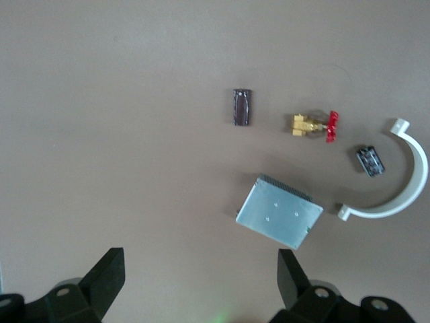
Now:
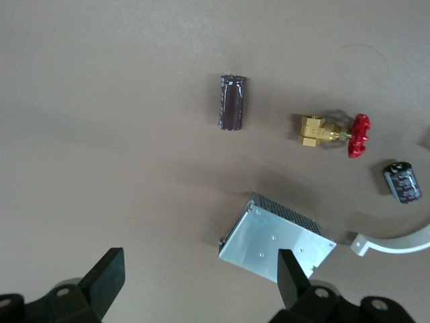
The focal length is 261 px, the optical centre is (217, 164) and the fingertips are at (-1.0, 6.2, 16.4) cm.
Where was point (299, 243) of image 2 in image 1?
[294, 208]
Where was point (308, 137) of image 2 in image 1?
[295, 129]
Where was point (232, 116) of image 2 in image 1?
[241, 116]
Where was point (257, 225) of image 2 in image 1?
[263, 194]
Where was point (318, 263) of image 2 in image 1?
[311, 225]
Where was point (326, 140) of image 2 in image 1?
[309, 130]
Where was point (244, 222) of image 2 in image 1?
[253, 193]
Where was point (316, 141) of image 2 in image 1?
[302, 132]
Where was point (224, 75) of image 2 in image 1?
[236, 89]
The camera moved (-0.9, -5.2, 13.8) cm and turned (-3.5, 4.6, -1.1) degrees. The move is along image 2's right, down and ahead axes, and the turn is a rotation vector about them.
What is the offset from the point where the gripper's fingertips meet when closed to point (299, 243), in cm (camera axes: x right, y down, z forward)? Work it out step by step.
Match in image 1: (294, 208)
Lens distortion: small
Corrected for the turn = (294, 208) rotated by (3.5, -4.6, 1.1) degrees = (270, 192)
Disparity in y = 192 - 243 = -51 px
Pixels from centre = 192 - 164 = 28 px
Depth = (focal length * move down - pixels from centre * move ahead) / disparity = (261 * (-5.2) - 28 * 13.8) / (-51) = (-1357.2 - 386.4) / (-51) = -1743.6 / (-51) = 34.2 cm
Right of the camera = (x - centre x) * depth / focal length = (299 - 217) * 34.2 / 261 = 10.7 cm
Down from the camera = (y - centre y) * depth / focal length = (243 - 164) * 34.2 / 261 = 10.4 cm
From the fingertips = (right, down, depth) - fingertips = (10.7, 10.4, 34.2) - (-1.0, 6.2, 16.4) = (11.7, 4.2, 17.8) cm
Between the fingers? no
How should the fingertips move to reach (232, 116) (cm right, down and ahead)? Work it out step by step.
Match in image 1: (241, 116)
Lens distortion: small
Corrected for the turn = (241, 116) rotated by (3.5, -4.6, 1.1) degrees = (221, 100)
Disparity in y = 100 - 116 = -16 px
Pixels from centre = 100 - 164 = -64 px
Depth = (focal length * move down - pixels from centre * move ahead) / disparity = (261 * (-5.2) - (-64) * 13.8) / (-16) = (-1357.2 - (-883.2)) / (-16) = -474 / (-16) = 29.6 cm
Right of the camera = (x - centre x) * depth / focal length = (232 - 217) * 29.6 / 261 = 1.7 cm
Down from the camera = (y - centre y) * depth / focal length = (116 - 164) * 29.6 / 261 = -5.4 cm
From the fingertips = (right, down, depth) - fingertips = (1.7, -5.4, 29.6) - (-1.0, 6.2, 16.4) = (2.7, -11.6, 13.2) cm
Between the fingers? no
